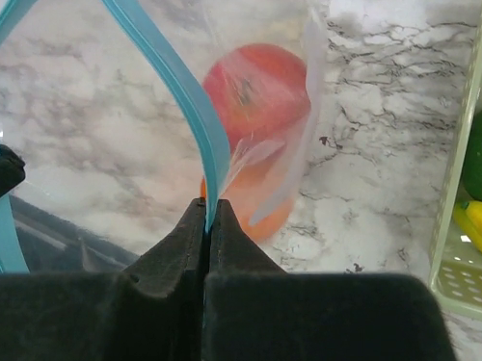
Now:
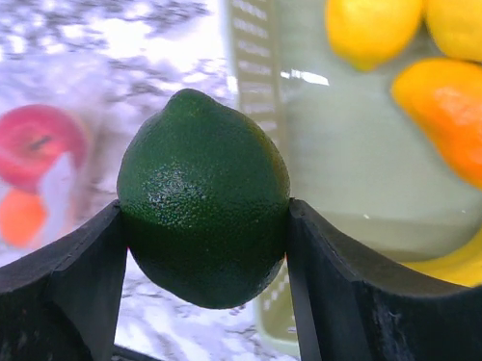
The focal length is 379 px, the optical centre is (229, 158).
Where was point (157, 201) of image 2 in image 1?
moved
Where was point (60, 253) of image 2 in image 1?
on the gripper
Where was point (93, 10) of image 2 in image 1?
out of view
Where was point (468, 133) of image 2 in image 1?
out of view
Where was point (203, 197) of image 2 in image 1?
moved
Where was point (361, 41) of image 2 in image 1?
out of view
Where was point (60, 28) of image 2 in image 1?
out of view
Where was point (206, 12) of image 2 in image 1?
out of view
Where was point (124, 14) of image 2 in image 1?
out of view
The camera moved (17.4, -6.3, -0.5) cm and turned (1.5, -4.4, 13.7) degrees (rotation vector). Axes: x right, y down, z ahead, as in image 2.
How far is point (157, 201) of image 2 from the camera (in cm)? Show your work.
Match in image 1: it moved, so can't triangulate
Estimated depth ≈ 11.6 cm
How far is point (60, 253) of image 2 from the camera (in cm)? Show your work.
Match in image 1: it moves with the camera, so can't triangulate
Estimated depth ≈ 9.0 cm
